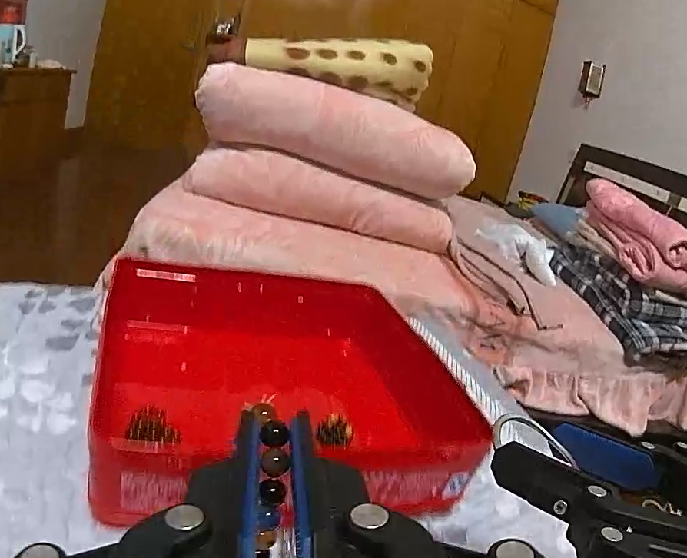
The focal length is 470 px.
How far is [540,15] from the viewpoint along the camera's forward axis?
311.6cm

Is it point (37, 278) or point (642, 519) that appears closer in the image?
point (642, 519)

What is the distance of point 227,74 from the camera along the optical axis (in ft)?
3.05

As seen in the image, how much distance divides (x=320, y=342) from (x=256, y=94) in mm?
666

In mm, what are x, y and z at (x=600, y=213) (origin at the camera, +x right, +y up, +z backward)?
(762, 198, -1234)

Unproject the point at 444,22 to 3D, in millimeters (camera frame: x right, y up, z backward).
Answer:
(805, 1888, -3087)

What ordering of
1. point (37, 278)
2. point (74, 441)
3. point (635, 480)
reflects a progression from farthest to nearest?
point (37, 278) → point (74, 441) → point (635, 480)

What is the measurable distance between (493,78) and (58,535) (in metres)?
3.76

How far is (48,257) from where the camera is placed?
1444 mm

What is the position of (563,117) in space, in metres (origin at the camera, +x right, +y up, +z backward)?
(1.590, 1.137, -2.962)

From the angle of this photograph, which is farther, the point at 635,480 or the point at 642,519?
the point at 635,480

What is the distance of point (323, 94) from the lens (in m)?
0.97

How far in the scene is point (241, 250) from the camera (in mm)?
837

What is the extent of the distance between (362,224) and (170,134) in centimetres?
308.9

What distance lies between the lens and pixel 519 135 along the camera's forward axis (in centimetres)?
345.5

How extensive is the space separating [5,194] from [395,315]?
2237 mm

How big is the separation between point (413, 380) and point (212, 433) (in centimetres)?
17.1

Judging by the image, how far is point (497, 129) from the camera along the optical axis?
342.3 cm

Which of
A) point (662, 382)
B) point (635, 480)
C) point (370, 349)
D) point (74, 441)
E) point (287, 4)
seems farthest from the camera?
point (287, 4)

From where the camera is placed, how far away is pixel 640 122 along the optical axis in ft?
7.12

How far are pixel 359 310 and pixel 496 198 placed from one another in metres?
3.36

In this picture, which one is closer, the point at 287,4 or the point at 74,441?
the point at 74,441

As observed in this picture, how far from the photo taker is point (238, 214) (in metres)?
0.96
